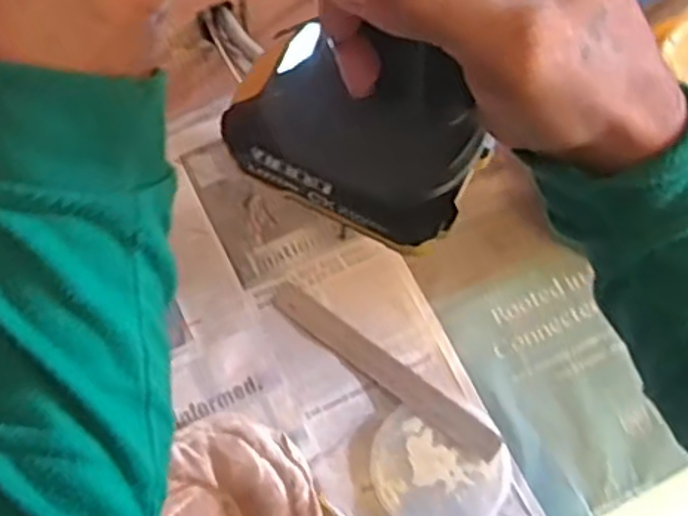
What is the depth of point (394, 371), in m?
0.741
